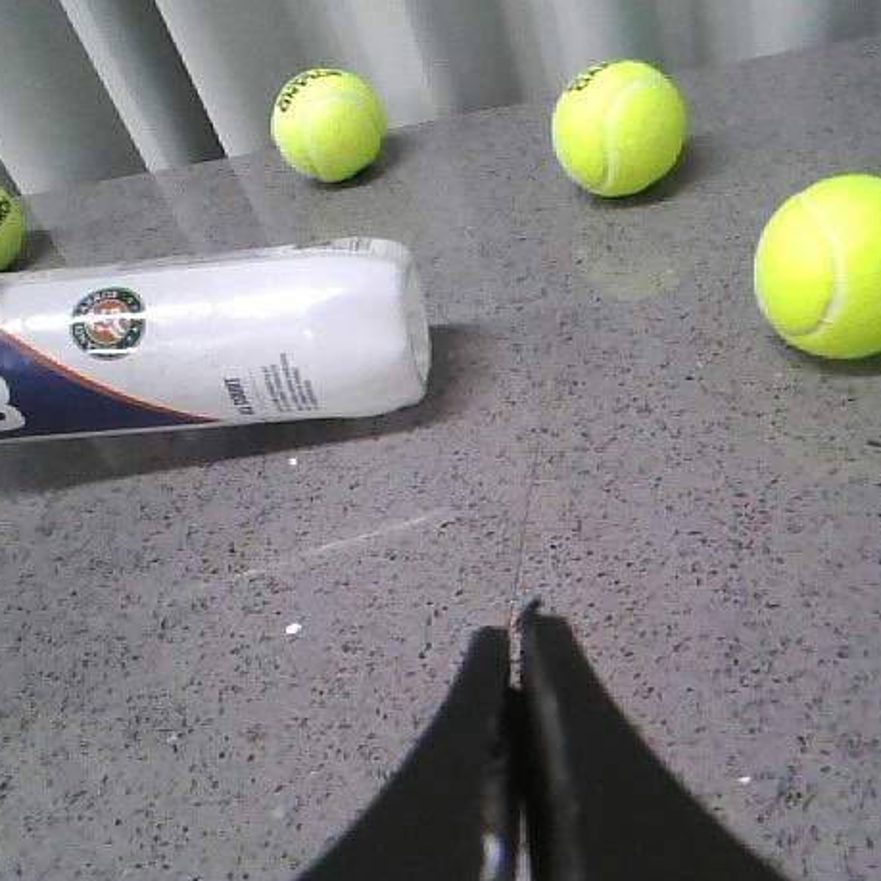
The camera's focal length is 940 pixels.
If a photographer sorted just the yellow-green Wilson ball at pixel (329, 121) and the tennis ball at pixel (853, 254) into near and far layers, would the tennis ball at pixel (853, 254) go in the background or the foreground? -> the foreground
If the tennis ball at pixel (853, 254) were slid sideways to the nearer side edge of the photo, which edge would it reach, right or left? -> right
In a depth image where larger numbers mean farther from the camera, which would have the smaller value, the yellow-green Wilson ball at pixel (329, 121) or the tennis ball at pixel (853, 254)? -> the tennis ball
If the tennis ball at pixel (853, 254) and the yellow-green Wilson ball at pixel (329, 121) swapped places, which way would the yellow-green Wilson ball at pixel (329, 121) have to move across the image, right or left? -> right
